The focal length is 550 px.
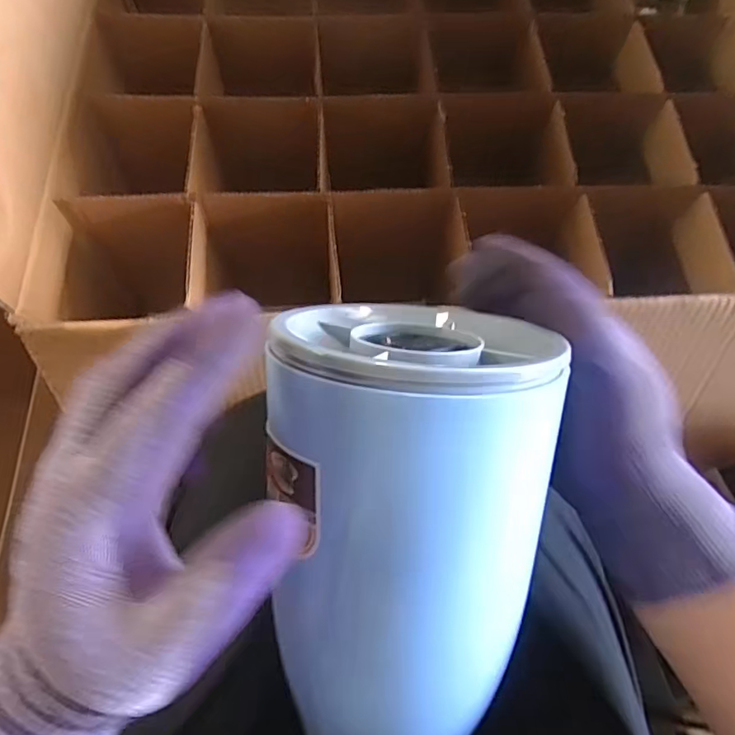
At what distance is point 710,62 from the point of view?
2.135 feet

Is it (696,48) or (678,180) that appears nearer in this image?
(678,180)

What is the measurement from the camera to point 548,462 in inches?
10.48

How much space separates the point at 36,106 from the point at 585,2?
2.144ft

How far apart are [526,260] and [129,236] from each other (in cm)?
40.1

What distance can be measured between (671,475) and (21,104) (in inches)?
21.36

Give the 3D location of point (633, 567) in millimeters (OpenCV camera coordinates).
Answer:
(135, 101, 280)

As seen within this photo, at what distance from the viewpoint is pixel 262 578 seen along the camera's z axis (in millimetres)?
179

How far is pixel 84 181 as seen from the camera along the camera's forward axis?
1.912ft

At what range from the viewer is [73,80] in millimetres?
531

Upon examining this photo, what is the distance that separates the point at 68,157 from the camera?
1.723ft

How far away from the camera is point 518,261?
301mm

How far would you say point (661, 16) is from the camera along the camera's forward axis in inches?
25.95

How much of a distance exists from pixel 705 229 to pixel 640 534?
0.376 m

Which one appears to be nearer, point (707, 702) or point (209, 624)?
point (209, 624)

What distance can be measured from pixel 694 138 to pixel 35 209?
2.417 feet

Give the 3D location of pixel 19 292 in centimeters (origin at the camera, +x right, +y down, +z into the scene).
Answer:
(-28.1, -6.1, 44.6)

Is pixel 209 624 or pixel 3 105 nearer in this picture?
pixel 209 624

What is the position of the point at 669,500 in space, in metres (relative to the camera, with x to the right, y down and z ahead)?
(0.148, 0.065, 0.268)

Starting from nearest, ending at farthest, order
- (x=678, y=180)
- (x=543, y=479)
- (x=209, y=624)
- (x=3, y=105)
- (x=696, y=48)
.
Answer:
1. (x=209, y=624)
2. (x=543, y=479)
3. (x=3, y=105)
4. (x=678, y=180)
5. (x=696, y=48)

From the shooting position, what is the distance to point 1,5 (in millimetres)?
429

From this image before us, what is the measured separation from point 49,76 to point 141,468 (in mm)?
481

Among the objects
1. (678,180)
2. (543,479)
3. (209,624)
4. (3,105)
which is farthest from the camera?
(678,180)
